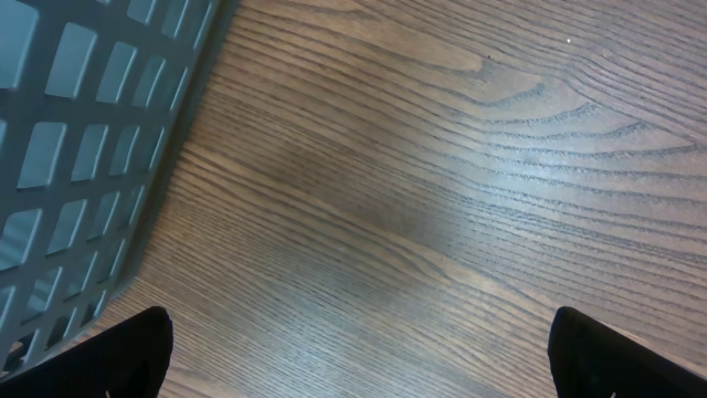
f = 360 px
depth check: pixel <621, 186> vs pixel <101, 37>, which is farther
Pixel <621, 186>
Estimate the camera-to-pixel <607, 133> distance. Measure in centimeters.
Approximately 21.5 cm
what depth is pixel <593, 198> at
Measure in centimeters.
Approximately 22.1 cm
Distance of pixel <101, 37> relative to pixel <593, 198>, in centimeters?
Approximately 26.8 cm
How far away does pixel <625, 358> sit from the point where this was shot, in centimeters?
Approximately 6.3 cm
